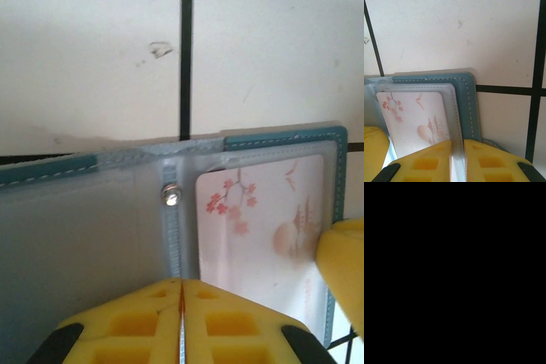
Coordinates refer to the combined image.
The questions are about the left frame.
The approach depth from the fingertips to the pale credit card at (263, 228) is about 26 millimetres.
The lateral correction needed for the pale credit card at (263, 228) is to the right.
